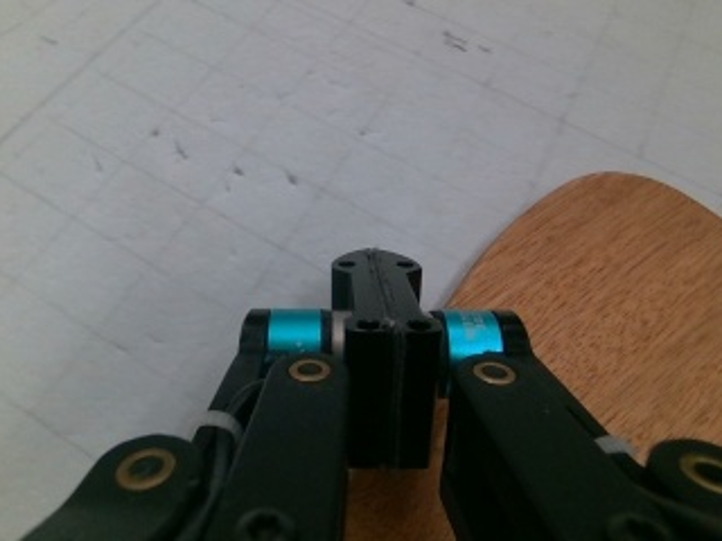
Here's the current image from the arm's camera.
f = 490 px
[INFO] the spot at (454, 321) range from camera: 3.1 in.
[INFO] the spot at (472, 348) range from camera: 3.0 in.
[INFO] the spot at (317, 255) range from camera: 4.6 in.
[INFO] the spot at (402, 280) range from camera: 3.5 in.
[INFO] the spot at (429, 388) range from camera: 2.9 in.
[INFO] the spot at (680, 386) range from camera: 4.5 in.
